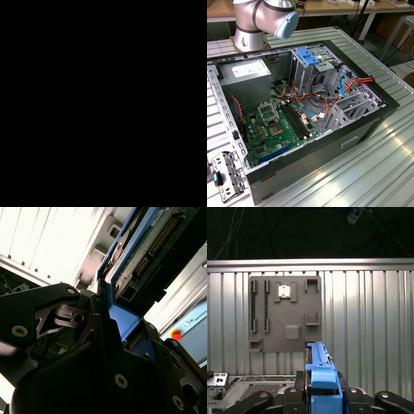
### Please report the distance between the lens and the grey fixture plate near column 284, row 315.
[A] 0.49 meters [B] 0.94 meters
A

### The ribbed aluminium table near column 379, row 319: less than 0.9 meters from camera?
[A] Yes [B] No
A

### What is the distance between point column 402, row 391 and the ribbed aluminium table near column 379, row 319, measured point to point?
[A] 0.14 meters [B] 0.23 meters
B

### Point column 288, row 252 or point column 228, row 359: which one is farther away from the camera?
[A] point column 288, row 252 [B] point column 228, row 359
A

